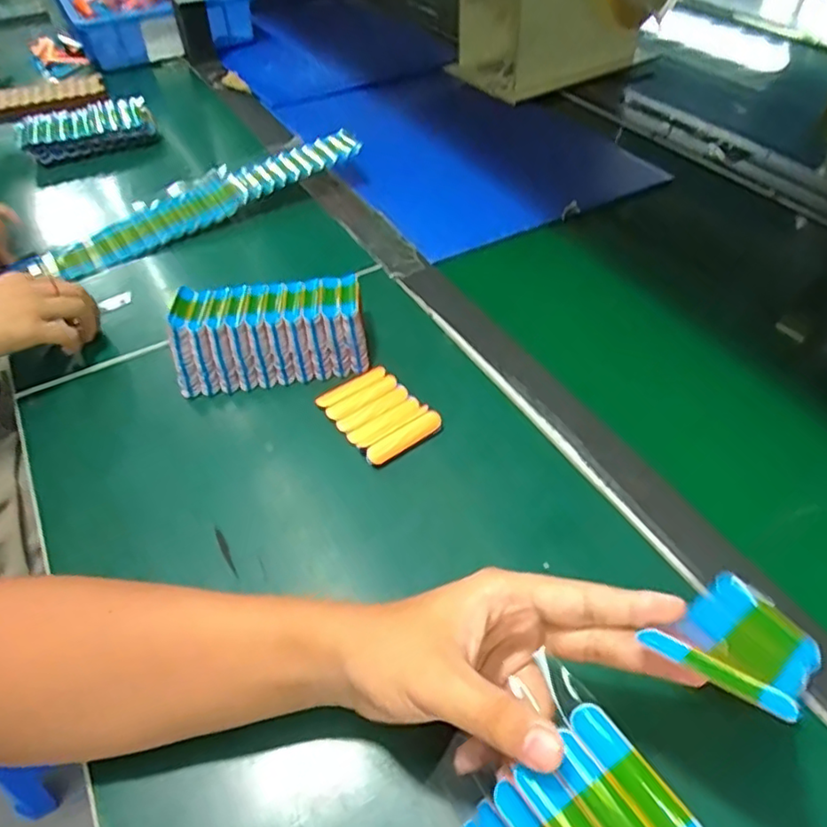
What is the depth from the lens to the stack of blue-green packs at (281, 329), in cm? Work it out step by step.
Edges: (169, 344), (363, 319)
Real size across the line of sight ~ 16.6 cm
Size in the image = sqrt((363 - 169)**2 + (344 - 319)**2) = 196 px
Focal length ~ 630 px
Distance = focal length * real size / size in the image = 630 * 16.6 / 196 = 53.4 cm
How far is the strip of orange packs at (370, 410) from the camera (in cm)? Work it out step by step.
Edges: (350, 378), (411, 448)
Real size across the line of sight ~ 7.2 cm
Size in the image = sqrt((411 - 350)**2 + (448 - 378)**2) = 93 px
Distance = focal length * real size / size in the image = 630 * 7.2 / 93 = 48.8 cm
